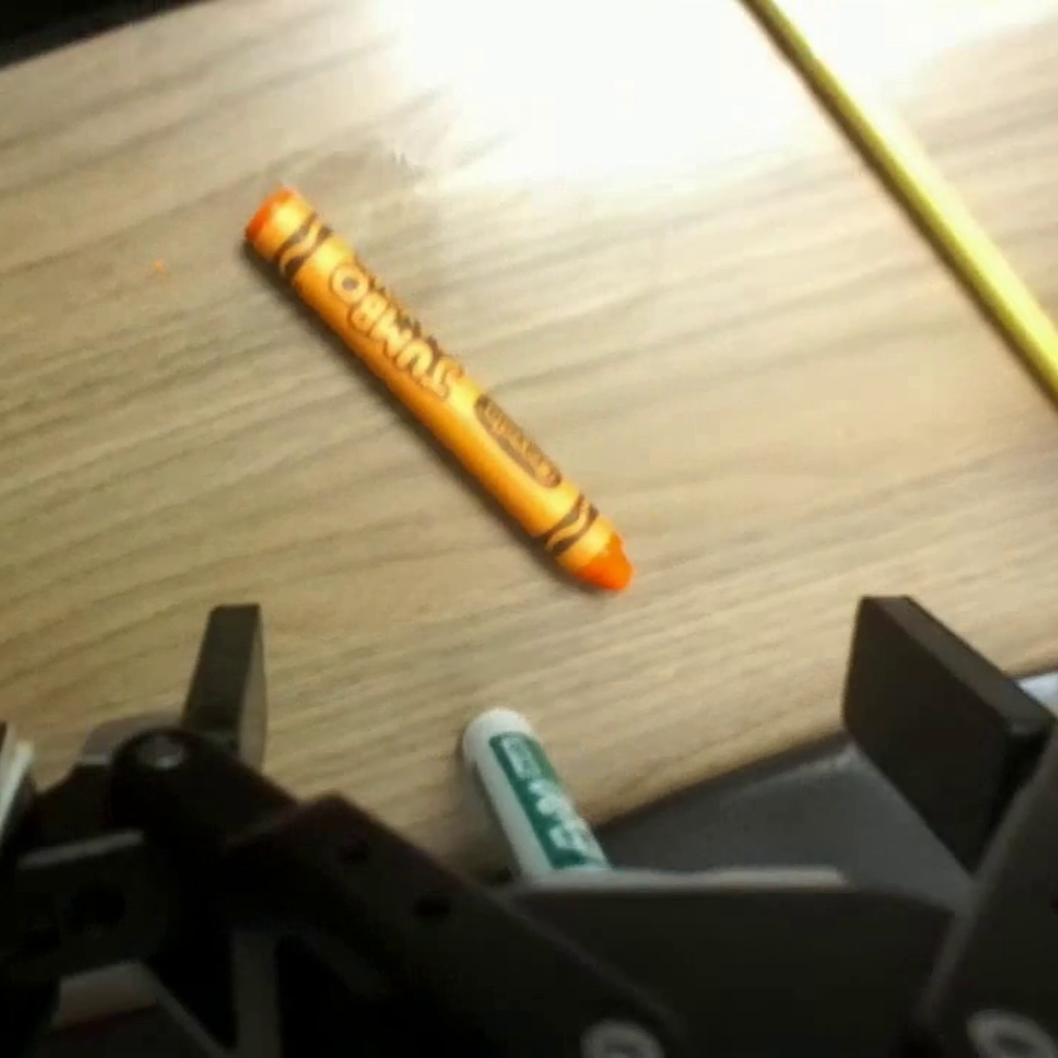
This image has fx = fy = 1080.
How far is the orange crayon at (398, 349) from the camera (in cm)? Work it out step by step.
Real size ≈ 12.0 cm
Endpoints: (262, 206), (625, 586)
Size in pixels = √((625 − 262)² + (586 − 206)²) = 526 px
Distance = focal length × real size ÷ size in pixels = 1080 × 12.0 ÷ 526 = 24.6 cm
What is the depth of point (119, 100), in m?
0.25
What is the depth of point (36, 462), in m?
0.26
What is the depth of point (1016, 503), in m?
0.26
